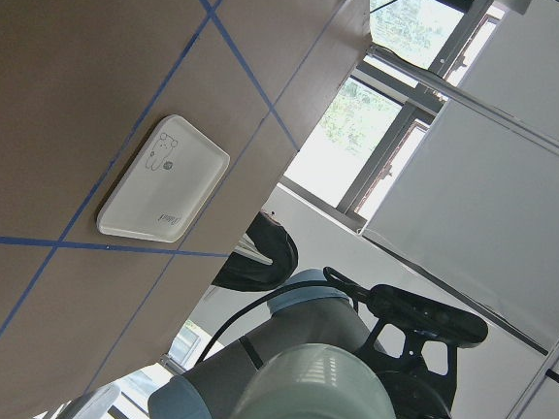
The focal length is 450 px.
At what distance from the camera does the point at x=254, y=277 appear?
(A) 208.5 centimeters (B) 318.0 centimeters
(A)
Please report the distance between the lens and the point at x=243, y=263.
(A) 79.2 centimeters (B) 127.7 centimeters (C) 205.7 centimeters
(C)
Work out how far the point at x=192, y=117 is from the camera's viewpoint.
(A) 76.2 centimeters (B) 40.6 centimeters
(A)
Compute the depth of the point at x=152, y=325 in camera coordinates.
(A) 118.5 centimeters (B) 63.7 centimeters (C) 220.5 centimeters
(A)
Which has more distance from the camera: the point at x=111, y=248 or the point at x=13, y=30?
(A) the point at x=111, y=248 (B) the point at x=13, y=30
(A)
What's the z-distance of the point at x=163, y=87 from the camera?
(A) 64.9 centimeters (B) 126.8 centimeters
(A)
